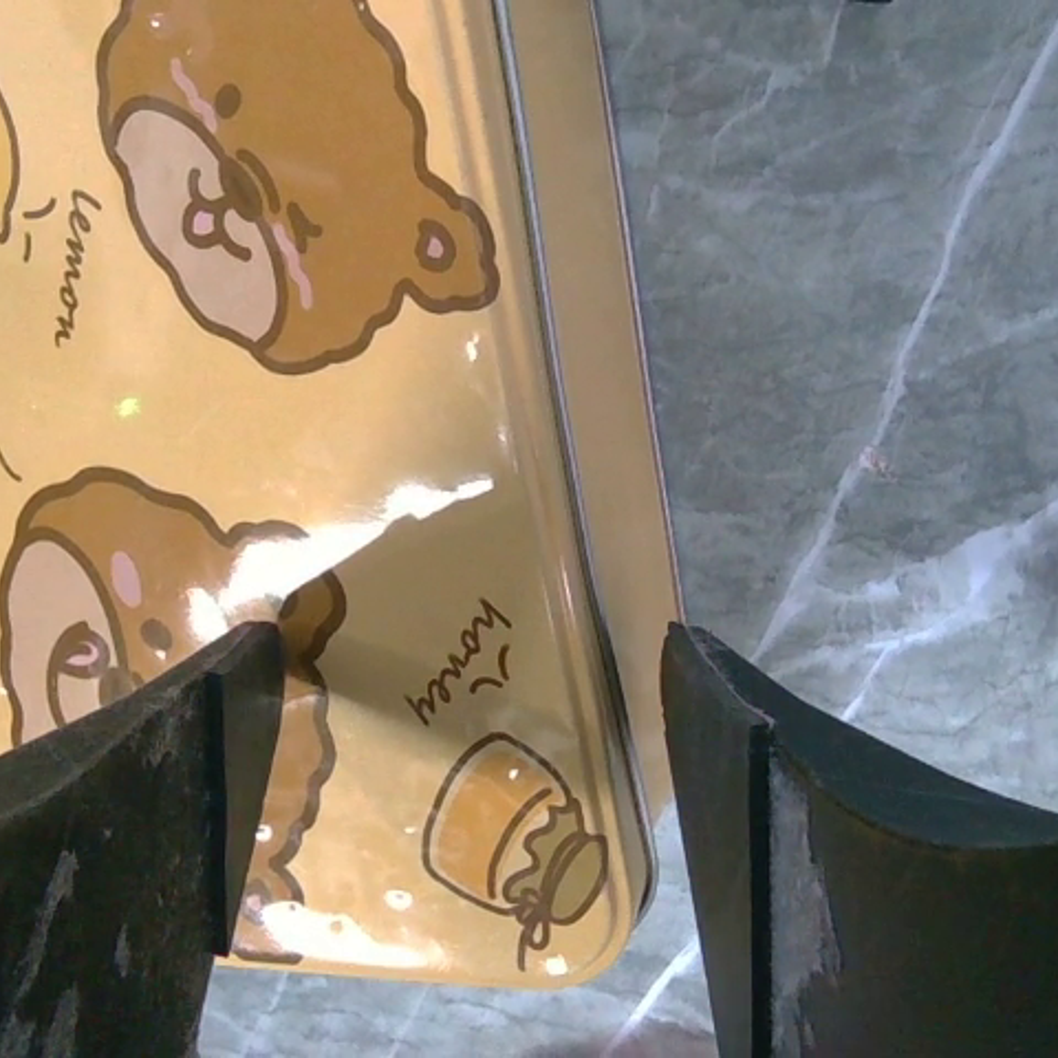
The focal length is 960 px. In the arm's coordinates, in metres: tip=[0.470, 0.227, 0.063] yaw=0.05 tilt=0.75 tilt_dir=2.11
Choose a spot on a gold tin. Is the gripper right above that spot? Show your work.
Gold tin: pixel (133, 307)
Going straight down, the gripper lands at: (474, 644)
Offset right in the image ≈ -0.048 m
Offset up in the image ≈ 0.051 m
Image right, in the arm's axes = (cos(yaw), sin(yaw)) = (cos(0.05), sin(0.05)) = (0.999, 0.050)
Image up, in the arm's axes = (-sin(yaw), cos(yaw)) = (-0.050, 0.999)
Move = offset right · image right + offset up · image up = -0.048 · (0.999, 0.050) + 0.051 · (-0.050, 0.999) = (-0.051, 0.049) m
Target = tip + move = (0.470, 0.227) + (-0.051, 0.049) = (0.419, 0.276) m
Length of the move = √((-0.051)² + 0.049²) = 0.071 m
Lined up (within 0.02 m)? 0.071 ≥ 0.02, so no
